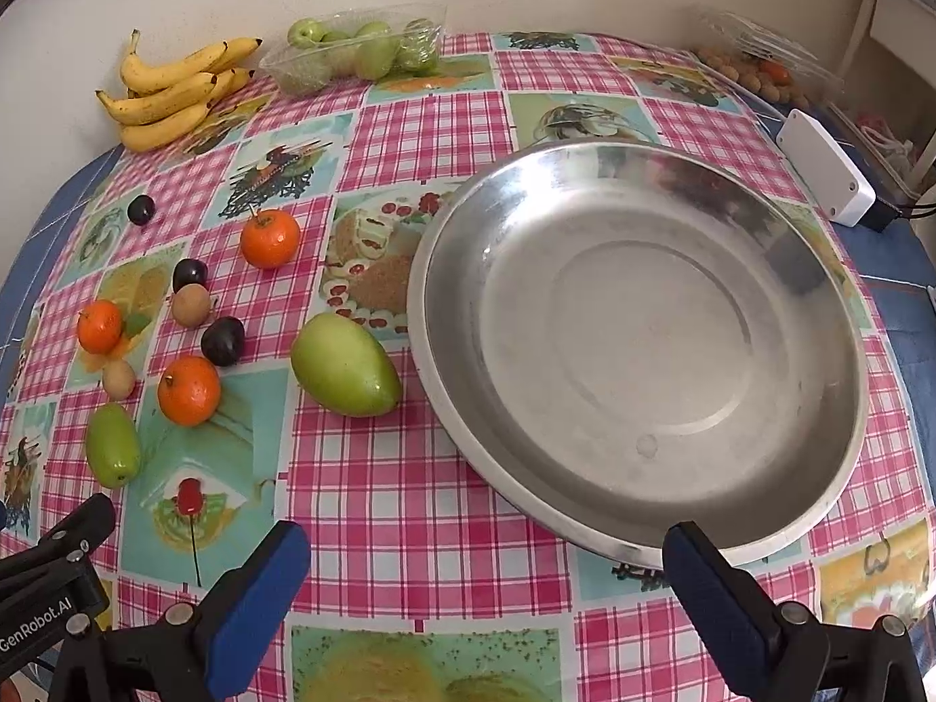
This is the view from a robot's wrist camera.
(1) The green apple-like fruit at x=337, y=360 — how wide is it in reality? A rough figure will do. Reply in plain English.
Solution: Looks like 4 cm.
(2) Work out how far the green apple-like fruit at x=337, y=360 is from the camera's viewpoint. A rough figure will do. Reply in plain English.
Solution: Somewhere near 16 cm.
